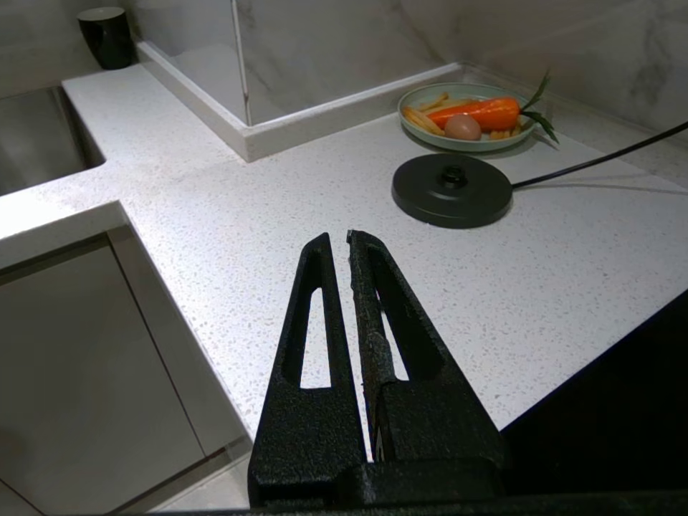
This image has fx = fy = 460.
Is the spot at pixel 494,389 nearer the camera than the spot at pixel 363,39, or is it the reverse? The spot at pixel 494,389.
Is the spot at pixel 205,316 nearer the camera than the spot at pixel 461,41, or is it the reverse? The spot at pixel 205,316.
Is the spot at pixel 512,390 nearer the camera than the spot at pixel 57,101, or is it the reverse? The spot at pixel 512,390.
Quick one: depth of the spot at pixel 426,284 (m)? 0.463 m.
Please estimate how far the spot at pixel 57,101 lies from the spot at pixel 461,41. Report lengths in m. 0.783 m.
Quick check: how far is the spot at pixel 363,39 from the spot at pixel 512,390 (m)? 0.516 m.
